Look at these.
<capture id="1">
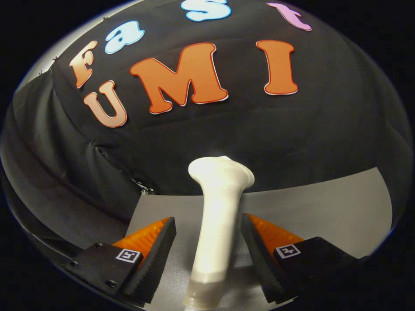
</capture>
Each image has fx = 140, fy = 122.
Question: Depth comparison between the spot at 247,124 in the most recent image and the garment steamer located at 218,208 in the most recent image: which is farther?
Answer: The spot at 247,124 in the most recent image.

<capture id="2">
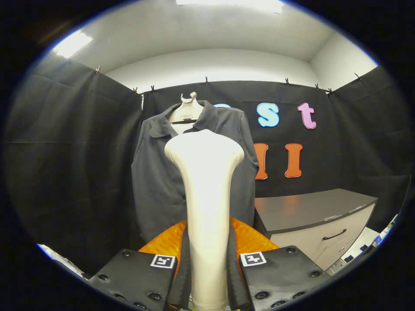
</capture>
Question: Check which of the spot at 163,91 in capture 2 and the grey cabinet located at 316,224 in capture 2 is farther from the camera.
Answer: The spot at 163,91 in capture 2.

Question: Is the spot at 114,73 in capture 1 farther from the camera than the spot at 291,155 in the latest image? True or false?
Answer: False.

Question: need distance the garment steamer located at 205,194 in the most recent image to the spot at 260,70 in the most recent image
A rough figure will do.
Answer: 203 centimeters.

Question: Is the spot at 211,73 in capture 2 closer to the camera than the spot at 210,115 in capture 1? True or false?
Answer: False.

